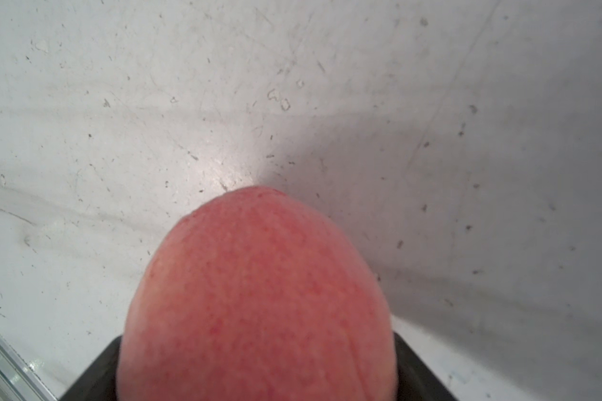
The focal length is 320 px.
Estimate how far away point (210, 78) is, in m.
0.115
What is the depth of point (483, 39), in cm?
8.0
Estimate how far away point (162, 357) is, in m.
0.065
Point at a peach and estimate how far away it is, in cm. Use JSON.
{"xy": [236, 350], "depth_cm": 6.1}
